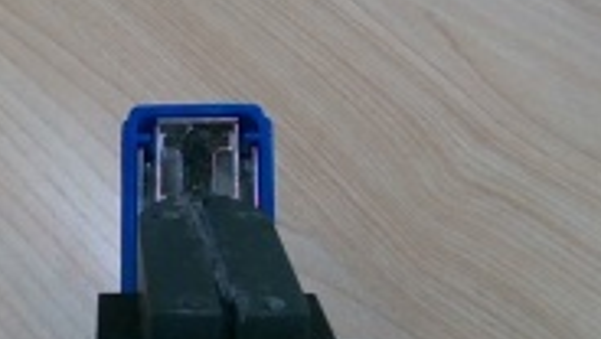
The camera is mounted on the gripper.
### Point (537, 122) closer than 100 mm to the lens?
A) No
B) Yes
A

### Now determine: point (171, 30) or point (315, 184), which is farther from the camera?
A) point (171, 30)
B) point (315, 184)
A

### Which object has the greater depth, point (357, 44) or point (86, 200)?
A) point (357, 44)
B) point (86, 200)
A

